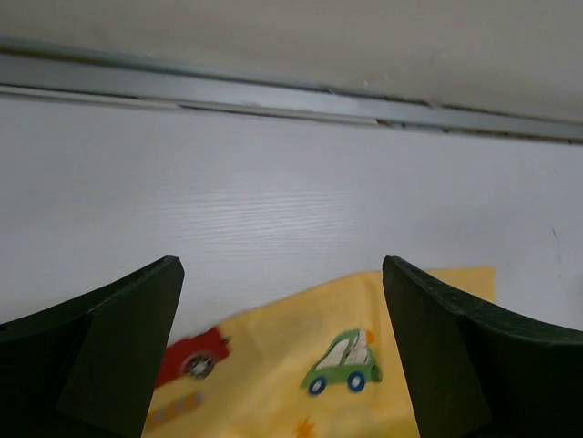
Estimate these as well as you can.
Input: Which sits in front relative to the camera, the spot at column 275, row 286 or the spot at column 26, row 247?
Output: The spot at column 26, row 247.
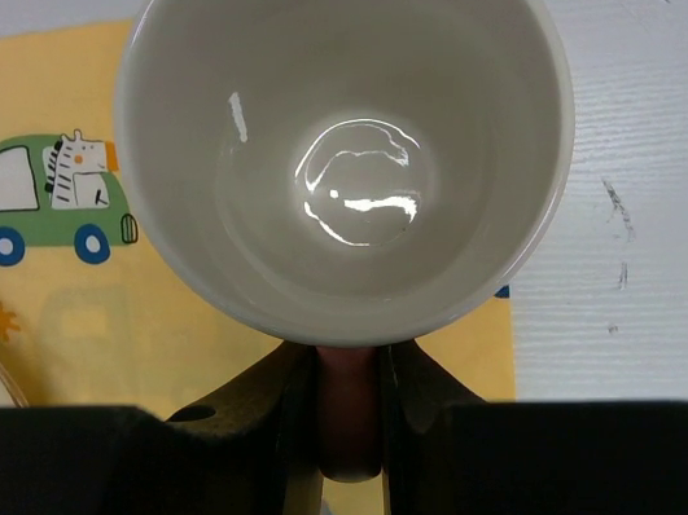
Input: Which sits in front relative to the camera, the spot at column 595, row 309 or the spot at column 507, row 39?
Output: The spot at column 507, row 39.
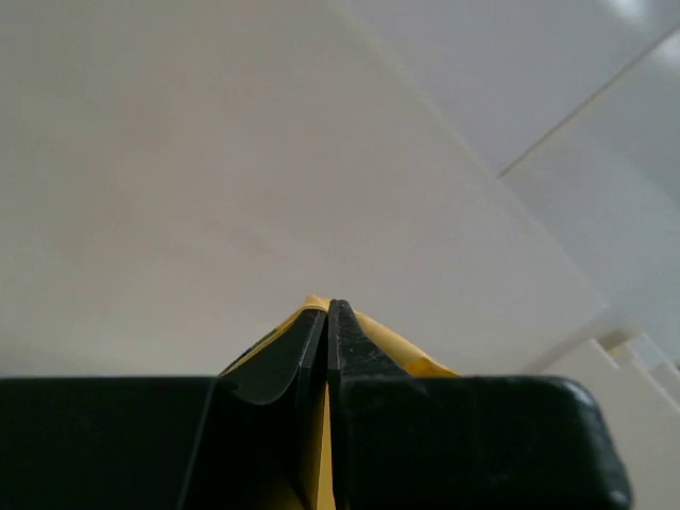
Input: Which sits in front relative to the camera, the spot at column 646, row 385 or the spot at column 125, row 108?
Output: The spot at column 125, row 108.
